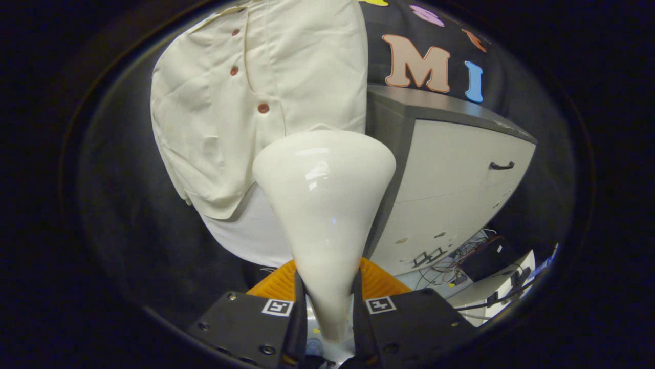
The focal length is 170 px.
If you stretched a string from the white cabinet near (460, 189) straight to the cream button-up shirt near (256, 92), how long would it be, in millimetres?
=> around 364 millimetres
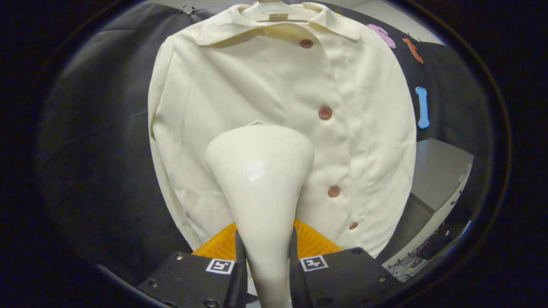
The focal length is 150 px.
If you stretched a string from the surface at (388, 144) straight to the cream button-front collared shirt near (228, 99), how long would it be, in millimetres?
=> around 204 millimetres
